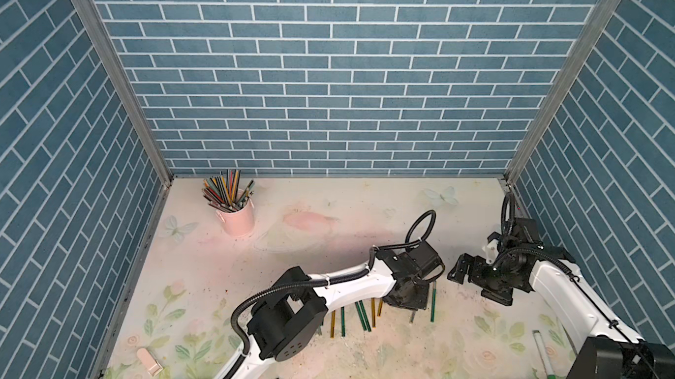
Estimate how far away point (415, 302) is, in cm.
82.7
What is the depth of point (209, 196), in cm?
96.4
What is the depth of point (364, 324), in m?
0.906
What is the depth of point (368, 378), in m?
0.828
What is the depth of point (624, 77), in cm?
80.8
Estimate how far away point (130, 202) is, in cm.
105.4
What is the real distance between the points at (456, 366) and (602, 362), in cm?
46.2
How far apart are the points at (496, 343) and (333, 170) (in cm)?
71.7
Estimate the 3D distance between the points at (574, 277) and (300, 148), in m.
0.843
